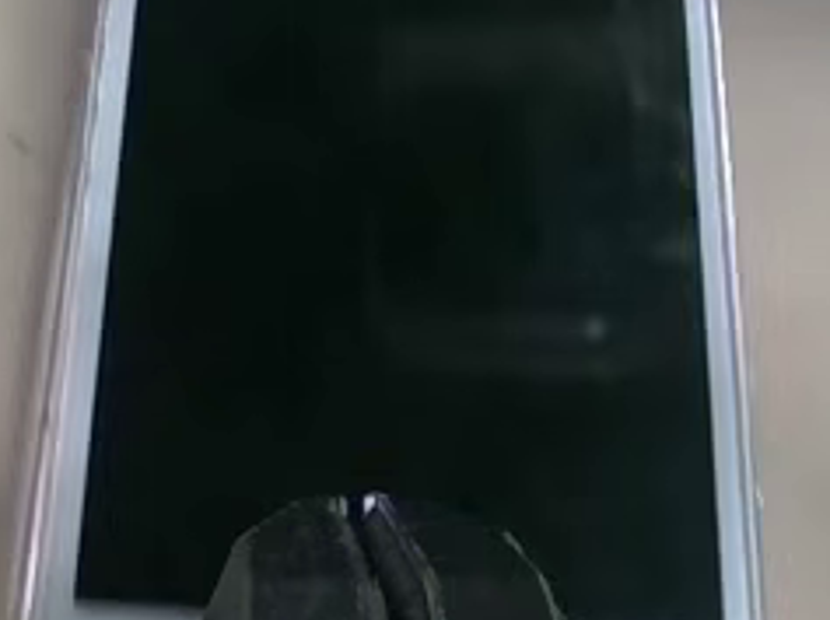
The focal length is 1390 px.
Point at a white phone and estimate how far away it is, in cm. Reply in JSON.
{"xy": [397, 243], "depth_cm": 11.1}
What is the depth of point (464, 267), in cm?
11.0
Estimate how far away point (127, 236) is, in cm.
11.1
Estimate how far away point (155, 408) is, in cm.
10.6
